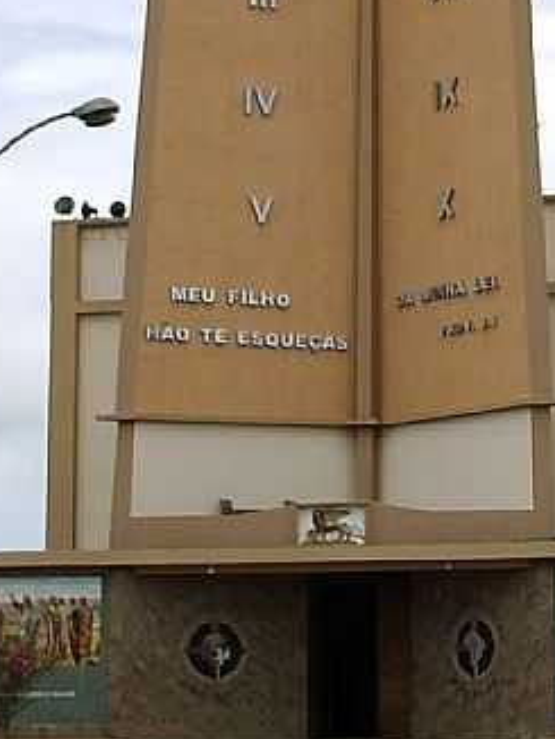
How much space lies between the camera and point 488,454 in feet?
136

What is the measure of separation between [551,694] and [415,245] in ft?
29.0

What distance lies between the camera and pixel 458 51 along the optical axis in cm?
4263

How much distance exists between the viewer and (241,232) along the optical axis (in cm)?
4350

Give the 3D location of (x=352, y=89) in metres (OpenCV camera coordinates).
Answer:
(1.35, -5.06, 44.38)

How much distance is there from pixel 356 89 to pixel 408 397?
5.73m

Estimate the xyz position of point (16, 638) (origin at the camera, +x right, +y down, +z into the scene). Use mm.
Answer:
(-3068, 3162, 29494)

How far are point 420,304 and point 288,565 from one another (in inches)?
217

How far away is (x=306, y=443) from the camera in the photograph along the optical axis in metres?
44.1

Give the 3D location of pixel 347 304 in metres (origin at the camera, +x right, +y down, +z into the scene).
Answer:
(1.26, -1.15, 44.09)

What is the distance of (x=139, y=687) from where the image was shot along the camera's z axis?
40.8 metres

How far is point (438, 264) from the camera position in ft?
140

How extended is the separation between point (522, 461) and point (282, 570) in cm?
443

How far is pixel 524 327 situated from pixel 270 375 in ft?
16.8

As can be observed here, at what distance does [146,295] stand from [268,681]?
693cm

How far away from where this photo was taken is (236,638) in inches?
1666

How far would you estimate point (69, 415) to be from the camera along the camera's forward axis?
48.2 meters

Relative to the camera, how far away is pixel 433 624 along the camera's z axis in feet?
136
